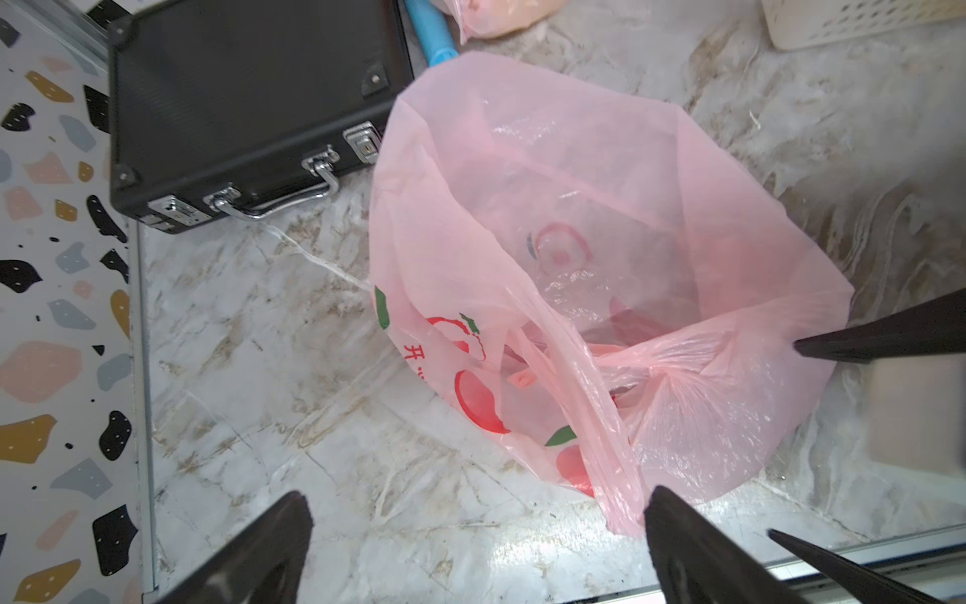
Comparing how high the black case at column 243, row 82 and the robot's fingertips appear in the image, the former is higher.
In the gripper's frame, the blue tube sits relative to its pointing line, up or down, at 160 millimetres up.
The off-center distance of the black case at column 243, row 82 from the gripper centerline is 206 millimetres to the left.
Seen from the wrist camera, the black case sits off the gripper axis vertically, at 124 millimetres up.
